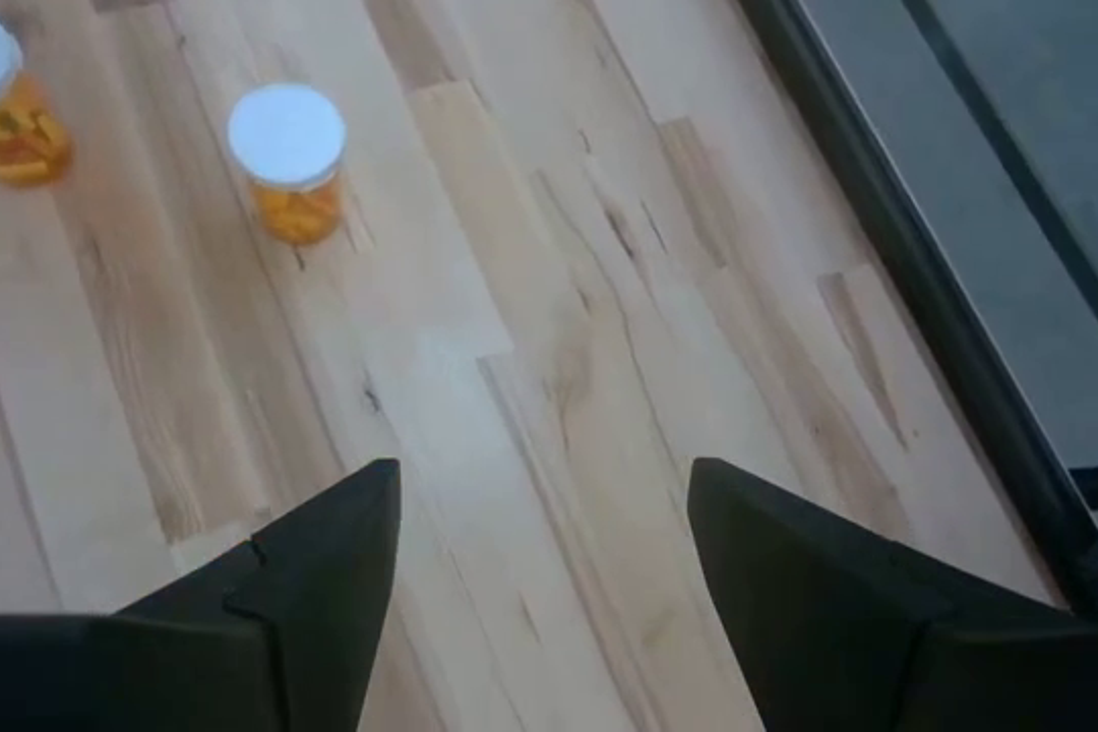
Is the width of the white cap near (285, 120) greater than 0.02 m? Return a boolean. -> true
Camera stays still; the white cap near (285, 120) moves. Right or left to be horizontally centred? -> right
